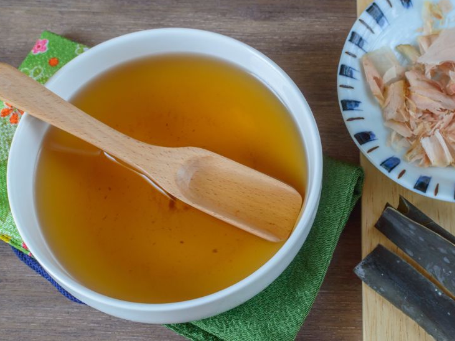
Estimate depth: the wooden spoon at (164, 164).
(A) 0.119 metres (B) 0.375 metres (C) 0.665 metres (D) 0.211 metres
(B)
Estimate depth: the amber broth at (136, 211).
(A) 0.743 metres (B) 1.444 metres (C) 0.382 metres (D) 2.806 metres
(C)
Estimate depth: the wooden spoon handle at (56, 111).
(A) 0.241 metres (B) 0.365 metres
(B)
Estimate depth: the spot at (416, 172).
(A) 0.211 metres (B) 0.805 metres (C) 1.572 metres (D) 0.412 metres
(D)
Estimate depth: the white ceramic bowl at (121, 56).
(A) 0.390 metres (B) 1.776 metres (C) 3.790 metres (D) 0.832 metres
(A)
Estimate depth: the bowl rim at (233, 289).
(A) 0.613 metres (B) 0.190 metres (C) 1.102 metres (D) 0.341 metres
(D)
